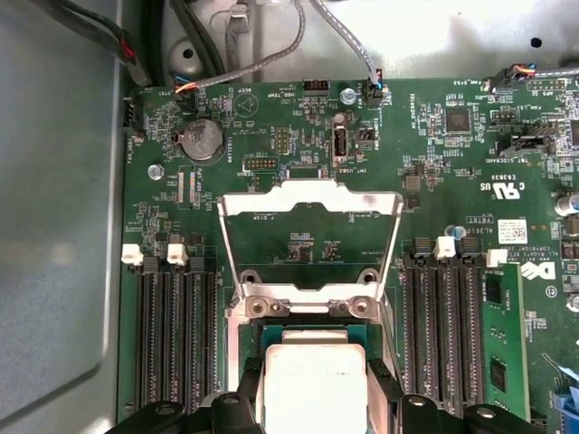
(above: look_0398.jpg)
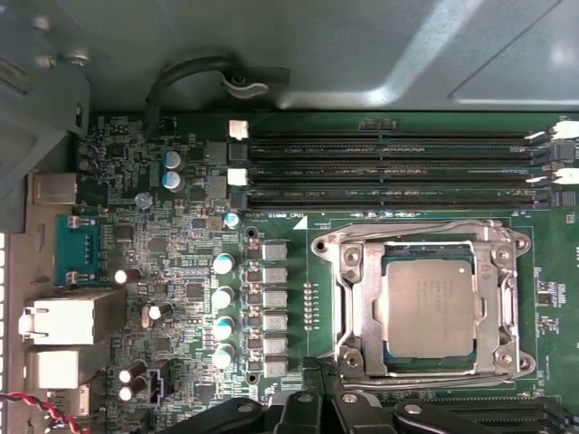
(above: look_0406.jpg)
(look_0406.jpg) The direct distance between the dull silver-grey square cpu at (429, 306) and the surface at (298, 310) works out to 58 mm.
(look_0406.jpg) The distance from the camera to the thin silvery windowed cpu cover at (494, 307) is 160 mm.
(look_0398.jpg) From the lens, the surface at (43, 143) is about 126 mm away.
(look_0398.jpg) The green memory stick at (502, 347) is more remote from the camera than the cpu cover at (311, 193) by 27 mm.
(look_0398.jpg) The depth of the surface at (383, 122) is 173 mm.
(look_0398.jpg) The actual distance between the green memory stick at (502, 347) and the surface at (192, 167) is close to 157 mm.
